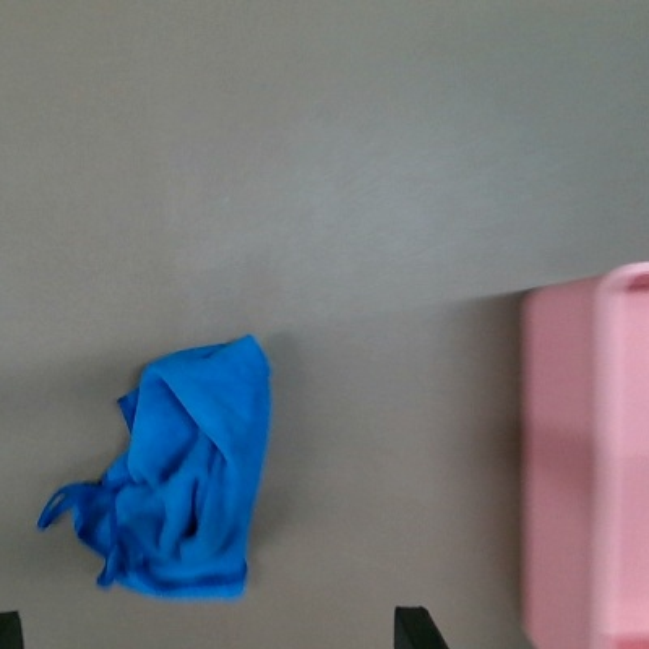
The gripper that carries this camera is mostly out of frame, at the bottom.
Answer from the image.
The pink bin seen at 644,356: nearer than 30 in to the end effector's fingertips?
Yes.
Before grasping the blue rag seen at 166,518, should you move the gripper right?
No.
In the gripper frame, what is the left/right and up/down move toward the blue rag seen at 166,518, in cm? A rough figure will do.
Left: 3 cm, down: 3 cm.
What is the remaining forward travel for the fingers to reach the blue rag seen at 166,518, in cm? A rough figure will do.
About 17 cm.
